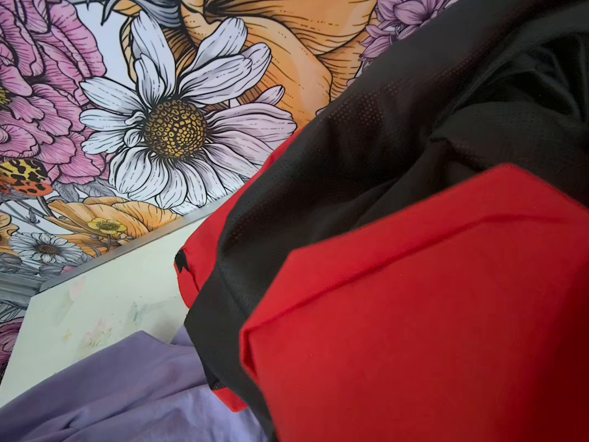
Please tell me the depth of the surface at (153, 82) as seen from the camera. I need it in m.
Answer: 0.341 metres.
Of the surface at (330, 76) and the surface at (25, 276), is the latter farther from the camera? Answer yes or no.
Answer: Yes.
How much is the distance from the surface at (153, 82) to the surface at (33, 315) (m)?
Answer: 0.634 metres.
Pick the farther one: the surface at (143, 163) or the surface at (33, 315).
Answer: The surface at (33, 315).
